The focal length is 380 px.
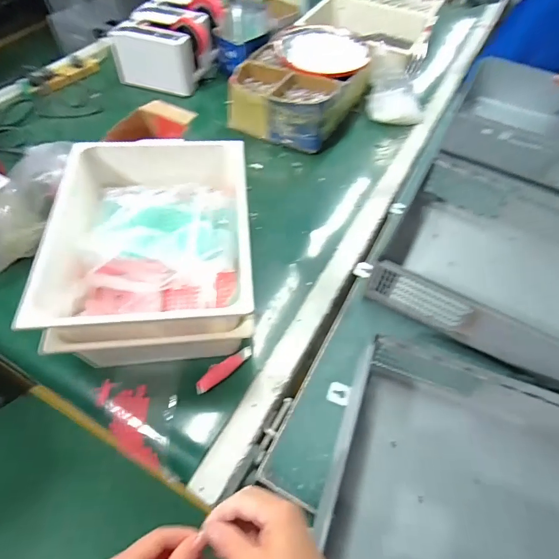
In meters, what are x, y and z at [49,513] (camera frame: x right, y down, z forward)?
(-0.785, 0.797, 1.281)

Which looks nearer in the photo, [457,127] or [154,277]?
[154,277]

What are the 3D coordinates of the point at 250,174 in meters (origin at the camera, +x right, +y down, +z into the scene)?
(-0.069, -0.250, 0.897)

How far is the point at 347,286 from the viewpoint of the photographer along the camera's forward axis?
0.71 m

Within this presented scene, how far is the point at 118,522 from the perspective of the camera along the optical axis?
1.25 meters

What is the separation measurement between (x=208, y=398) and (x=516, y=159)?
88.6 cm

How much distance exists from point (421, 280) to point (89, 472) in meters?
1.30

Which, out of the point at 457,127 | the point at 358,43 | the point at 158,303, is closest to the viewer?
the point at 158,303

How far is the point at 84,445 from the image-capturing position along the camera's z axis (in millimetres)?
1299

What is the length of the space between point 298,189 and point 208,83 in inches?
20.07

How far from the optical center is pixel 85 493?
1.29 meters

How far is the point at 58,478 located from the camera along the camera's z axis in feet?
4.26

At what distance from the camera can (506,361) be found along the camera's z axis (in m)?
0.61

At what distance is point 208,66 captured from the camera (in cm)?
113.3

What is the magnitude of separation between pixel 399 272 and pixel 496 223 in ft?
1.11

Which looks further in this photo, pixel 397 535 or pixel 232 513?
pixel 397 535

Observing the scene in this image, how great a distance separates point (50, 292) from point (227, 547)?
380 mm

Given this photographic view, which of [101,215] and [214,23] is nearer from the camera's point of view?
[101,215]

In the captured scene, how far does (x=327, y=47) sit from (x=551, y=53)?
0.62 m

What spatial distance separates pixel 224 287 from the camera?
623 millimetres

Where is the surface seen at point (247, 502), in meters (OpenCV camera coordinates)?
(-0.027, 0.184, 0.309)

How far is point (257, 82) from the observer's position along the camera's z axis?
1.00m

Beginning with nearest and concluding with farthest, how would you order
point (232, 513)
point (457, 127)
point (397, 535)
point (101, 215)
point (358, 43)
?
point (232, 513), point (397, 535), point (101, 215), point (457, 127), point (358, 43)
